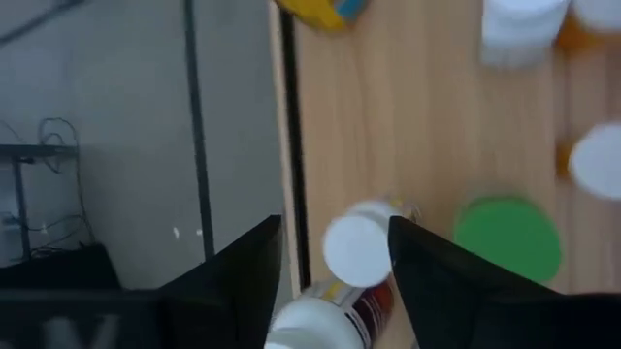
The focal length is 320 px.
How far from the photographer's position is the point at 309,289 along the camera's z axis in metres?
0.220

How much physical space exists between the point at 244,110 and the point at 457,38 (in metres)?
1.220

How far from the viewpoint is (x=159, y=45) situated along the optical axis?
5.090 feet

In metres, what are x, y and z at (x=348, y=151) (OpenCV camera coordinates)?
(0.031, -0.023, 0.275)

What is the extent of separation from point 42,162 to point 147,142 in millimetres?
1074

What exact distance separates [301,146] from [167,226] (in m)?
1.538

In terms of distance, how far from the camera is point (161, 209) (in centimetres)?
163.3

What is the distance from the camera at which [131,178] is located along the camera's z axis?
67.61 inches

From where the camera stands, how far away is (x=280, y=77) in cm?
33.2

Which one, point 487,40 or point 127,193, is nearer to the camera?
point 487,40

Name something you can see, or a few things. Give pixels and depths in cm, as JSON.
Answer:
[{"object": "green cap", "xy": [507, 238], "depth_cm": 14.3}, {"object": "white cap", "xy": [353, 249], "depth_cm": 17.9}]

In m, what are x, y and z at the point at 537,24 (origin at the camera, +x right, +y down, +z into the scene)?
(0.114, -0.078, 0.159)

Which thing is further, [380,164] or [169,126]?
[169,126]

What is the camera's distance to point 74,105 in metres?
1.890

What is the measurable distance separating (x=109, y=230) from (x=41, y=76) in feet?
3.707

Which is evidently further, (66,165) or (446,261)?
(66,165)

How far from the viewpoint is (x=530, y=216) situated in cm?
13.9

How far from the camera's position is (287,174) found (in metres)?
0.338
